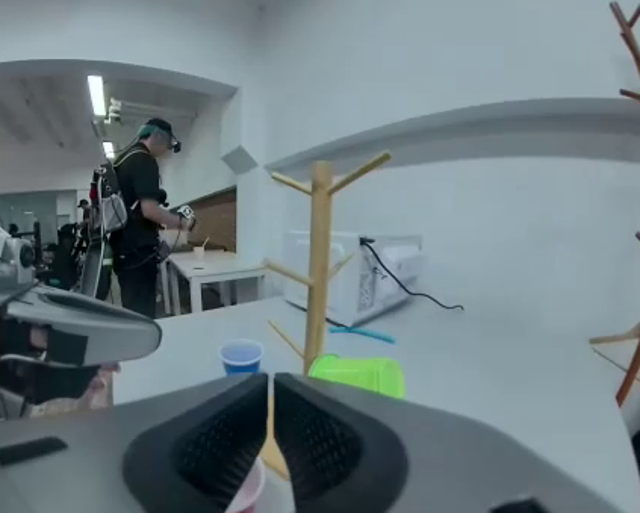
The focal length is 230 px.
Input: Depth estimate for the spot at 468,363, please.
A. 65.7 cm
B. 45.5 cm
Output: B.
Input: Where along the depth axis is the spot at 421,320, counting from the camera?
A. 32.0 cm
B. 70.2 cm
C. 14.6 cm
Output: B.
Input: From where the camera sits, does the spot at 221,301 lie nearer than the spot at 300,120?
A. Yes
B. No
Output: B.
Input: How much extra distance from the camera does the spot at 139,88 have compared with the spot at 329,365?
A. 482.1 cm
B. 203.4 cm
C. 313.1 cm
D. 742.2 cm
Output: B.
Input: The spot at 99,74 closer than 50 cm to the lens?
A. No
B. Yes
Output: A.
